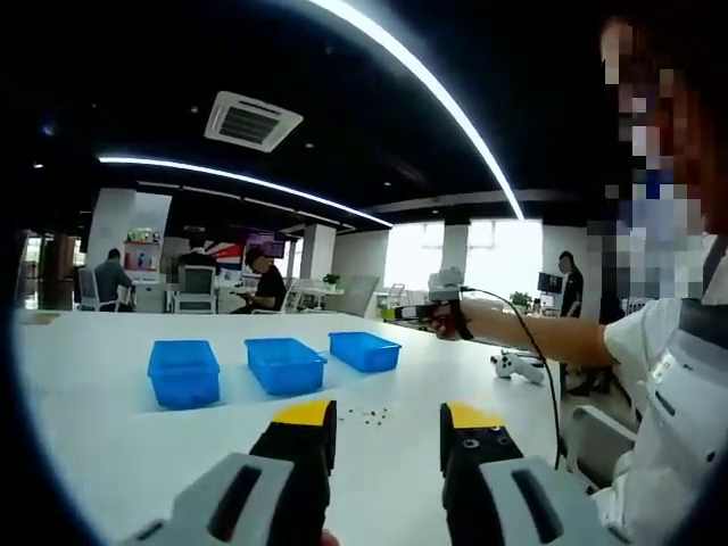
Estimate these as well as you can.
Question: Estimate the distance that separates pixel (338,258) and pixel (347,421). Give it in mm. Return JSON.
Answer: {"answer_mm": 5494}

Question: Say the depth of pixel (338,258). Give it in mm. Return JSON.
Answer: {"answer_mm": 5626}

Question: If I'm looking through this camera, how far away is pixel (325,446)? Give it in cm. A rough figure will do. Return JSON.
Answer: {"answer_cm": 8}

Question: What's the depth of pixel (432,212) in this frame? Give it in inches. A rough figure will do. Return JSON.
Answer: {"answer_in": 180}

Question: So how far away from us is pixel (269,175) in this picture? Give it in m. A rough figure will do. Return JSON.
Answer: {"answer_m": 3.15}

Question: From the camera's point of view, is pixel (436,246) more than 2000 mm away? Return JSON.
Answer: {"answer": true}

